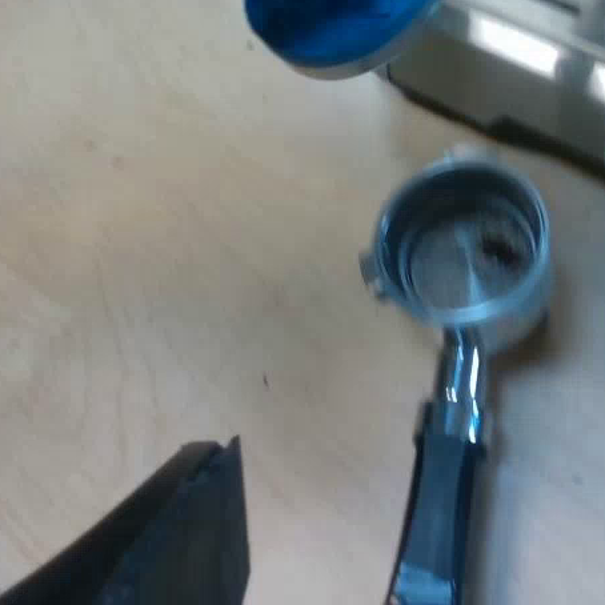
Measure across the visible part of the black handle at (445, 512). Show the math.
Real size: about 2.0 cm
Edges: (408, 506), (469, 516)
Size in pixels = sqrt((469 - 408)^2 + (516 - 506)^2) = 62 px
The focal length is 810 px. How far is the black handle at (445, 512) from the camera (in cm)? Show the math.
Depth = focal length * real size / size in pixels = 810 * 2.0 / 62 = 26.1 cm
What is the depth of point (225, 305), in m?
0.356
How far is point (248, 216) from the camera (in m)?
0.379
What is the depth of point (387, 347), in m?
0.330
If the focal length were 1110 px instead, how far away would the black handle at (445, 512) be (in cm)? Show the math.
Depth = focal length * real size / size in pixels = 1110 * 2.0 / 62 = 35.8 cm
